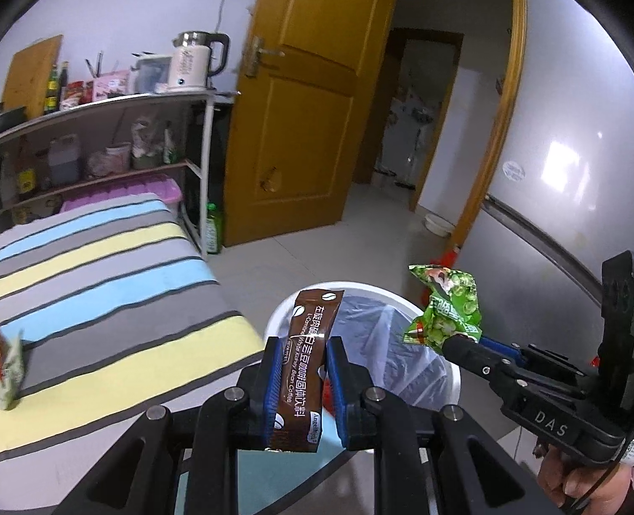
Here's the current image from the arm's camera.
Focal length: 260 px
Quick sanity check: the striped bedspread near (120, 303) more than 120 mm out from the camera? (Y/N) Y
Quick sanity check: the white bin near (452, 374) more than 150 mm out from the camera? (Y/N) Y
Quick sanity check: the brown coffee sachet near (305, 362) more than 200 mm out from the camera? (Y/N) N
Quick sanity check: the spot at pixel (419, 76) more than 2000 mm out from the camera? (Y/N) Y
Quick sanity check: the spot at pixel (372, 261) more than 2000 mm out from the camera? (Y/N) N
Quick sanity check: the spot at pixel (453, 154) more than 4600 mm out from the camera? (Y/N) N
